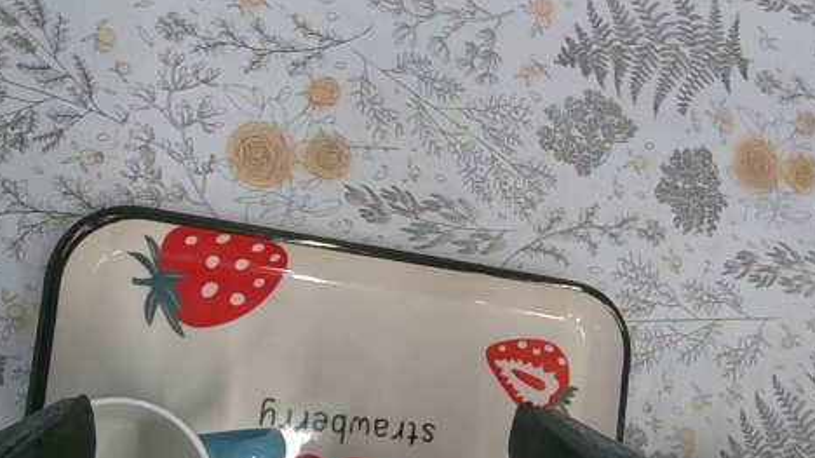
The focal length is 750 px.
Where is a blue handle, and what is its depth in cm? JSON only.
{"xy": [244, 450], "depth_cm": 33.9}
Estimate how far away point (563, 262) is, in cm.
48.7
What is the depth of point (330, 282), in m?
0.441
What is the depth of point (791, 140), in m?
0.539
